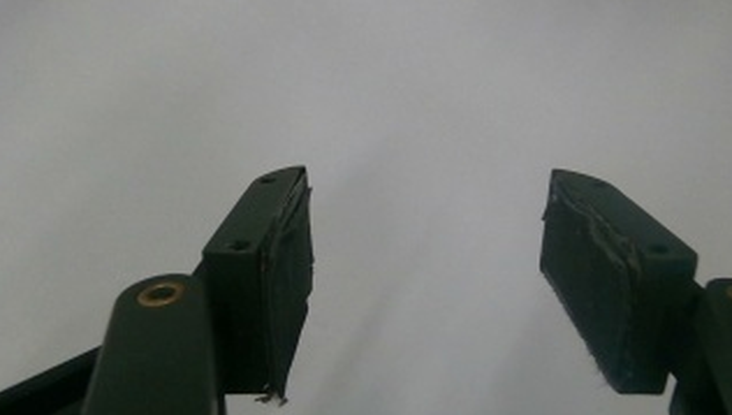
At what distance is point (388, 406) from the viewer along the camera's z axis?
0.166 m

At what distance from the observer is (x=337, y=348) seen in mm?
171

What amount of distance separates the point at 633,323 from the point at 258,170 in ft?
0.471

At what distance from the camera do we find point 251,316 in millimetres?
80

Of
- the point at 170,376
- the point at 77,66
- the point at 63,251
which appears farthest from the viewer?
the point at 77,66

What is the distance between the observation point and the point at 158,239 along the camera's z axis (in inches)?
7.06

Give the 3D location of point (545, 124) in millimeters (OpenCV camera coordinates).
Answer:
(75, -35, 205)

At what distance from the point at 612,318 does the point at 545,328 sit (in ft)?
0.338

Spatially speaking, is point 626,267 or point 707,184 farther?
point 707,184

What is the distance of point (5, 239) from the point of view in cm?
17.6

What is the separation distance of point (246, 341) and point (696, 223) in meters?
0.191

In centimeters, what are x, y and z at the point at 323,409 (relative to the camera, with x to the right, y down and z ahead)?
(-1.4, 6.6, 16.4)

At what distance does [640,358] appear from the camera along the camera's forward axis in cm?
7.7

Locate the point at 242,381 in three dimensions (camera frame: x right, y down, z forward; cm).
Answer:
(-2.0, 2.8, 8.2)

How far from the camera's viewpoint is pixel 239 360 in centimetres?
8.2

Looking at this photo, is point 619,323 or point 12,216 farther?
point 12,216

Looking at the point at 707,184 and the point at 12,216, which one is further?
the point at 707,184

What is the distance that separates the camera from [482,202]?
0.192 meters

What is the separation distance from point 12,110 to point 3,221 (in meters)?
0.043

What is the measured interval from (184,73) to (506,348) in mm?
161

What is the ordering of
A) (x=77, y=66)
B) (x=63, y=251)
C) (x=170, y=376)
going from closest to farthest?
(x=170, y=376), (x=63, y=251), (x=77, y=66)

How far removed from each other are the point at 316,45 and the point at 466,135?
72 millimetres

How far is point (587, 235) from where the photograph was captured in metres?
0.090
